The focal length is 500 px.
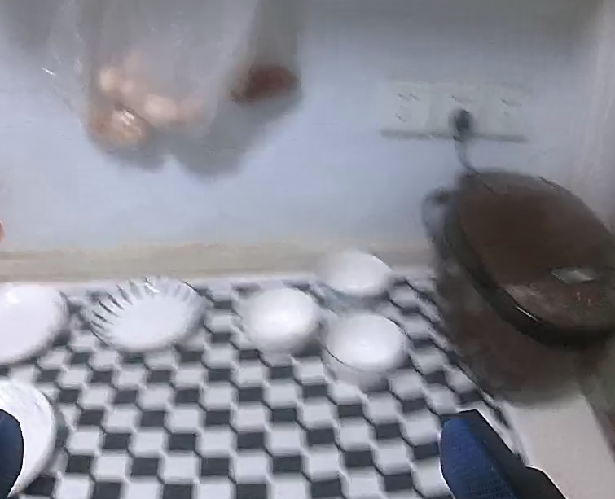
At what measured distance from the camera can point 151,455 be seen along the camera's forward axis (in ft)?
1.791

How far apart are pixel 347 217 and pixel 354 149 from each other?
4.97 inches

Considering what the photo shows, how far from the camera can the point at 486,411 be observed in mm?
621

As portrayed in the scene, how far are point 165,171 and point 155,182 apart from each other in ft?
0.091

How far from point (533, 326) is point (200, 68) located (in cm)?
51.3

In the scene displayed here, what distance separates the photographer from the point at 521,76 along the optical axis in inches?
28.63

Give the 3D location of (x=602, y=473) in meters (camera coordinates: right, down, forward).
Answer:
(0.395, 0.282, 0.523)

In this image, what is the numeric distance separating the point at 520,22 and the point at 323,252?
0.517 m

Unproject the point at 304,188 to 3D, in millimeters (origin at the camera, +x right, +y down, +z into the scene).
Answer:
(-4, -99, 810)

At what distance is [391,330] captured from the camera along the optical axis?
2.239 ft

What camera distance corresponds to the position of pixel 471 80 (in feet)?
2.379

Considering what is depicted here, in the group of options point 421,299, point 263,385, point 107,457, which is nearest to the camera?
point 107,457

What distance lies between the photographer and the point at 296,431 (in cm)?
59.5

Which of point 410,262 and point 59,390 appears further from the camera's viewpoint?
point 410,262

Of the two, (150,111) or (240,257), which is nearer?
(150,111)

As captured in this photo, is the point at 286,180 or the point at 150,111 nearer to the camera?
the point at 150,111

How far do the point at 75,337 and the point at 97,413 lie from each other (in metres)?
0.169

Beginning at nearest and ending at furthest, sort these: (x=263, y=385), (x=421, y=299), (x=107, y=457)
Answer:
1. (x=107, y=457)
2. (x=263, y=385)
3. (x=421, y=299)

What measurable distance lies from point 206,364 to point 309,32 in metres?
0.493

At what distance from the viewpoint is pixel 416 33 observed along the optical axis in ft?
2.226

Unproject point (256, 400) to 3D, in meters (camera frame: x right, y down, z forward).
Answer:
(-0.063, 0.198, 0.632)

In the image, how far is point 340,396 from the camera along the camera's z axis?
0.643m

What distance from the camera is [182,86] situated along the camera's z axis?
625mm
